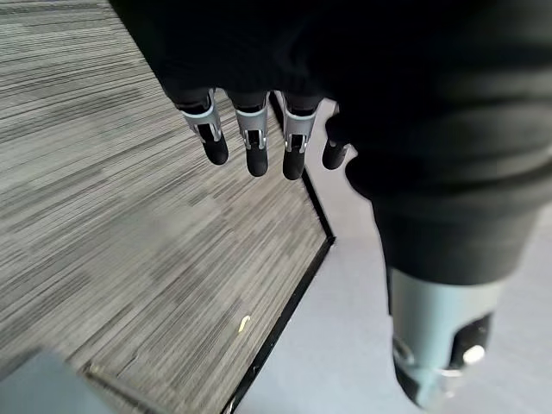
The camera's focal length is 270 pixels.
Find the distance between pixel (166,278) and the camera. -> ~27.5 inches
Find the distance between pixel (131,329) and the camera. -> ~24.7 inches
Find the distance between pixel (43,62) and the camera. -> ~21.1 inches
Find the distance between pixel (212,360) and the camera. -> ~30.9 inches
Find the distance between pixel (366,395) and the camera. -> ~25.4 inches
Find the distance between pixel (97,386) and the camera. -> ~22.2 inches
